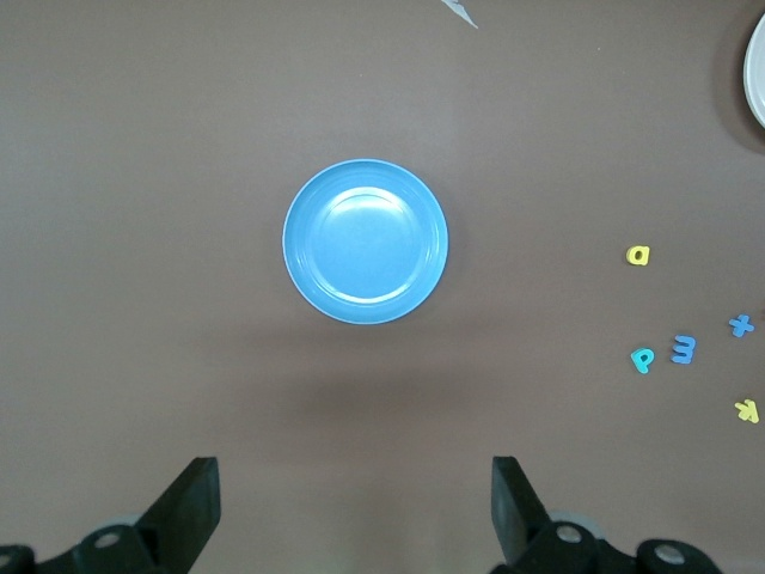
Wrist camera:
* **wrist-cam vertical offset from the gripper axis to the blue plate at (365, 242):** 0.088 meters up.
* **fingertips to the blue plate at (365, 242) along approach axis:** 0.415 meters.
